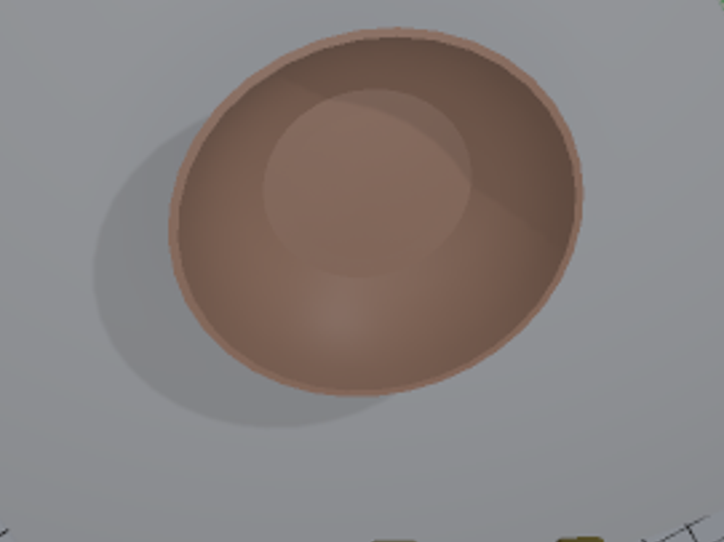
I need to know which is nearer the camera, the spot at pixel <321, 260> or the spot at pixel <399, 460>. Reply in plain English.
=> the spot at pixel <321, 260>
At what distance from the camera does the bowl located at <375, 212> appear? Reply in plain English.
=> Roughly 0.384 m.
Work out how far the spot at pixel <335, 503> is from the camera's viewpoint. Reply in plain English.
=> It's roughly 0.463 m from the lens.
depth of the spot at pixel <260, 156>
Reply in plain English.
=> It's about 0.362 m away.
